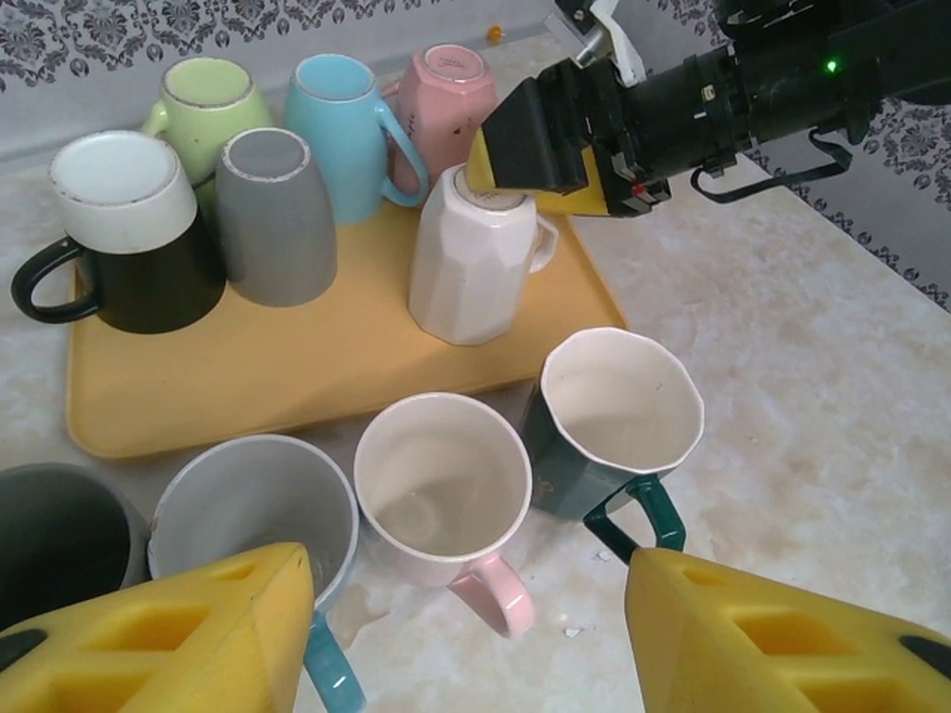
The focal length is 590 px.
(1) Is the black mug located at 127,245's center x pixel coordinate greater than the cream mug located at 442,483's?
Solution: No.
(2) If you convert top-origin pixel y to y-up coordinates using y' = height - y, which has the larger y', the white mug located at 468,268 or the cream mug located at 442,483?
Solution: The white mug.
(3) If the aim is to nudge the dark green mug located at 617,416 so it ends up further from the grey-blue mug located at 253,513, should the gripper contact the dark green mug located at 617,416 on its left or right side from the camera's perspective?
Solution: Left.
